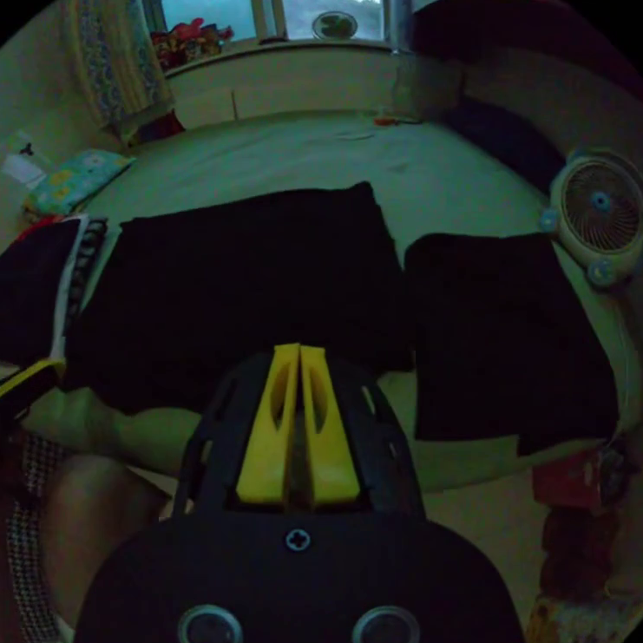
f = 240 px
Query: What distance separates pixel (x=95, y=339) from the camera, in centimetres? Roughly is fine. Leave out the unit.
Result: 36
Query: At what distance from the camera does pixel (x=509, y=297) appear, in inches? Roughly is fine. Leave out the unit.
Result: 14
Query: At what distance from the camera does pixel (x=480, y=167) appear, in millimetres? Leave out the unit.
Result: 740
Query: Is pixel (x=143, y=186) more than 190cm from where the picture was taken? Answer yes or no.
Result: No.
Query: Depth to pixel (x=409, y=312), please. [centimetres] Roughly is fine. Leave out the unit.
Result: 36
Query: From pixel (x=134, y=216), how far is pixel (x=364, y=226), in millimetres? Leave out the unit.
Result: 717
